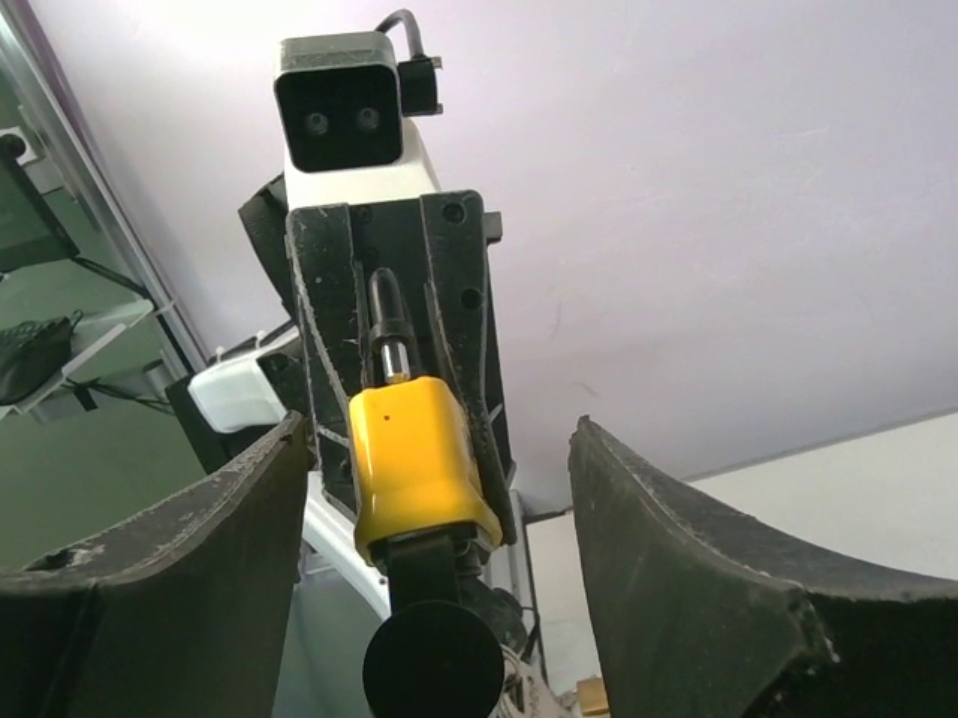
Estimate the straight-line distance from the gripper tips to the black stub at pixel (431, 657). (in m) around 0.06 meters
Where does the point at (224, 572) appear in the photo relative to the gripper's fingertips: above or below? below
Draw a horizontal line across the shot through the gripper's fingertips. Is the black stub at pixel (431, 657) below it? yes
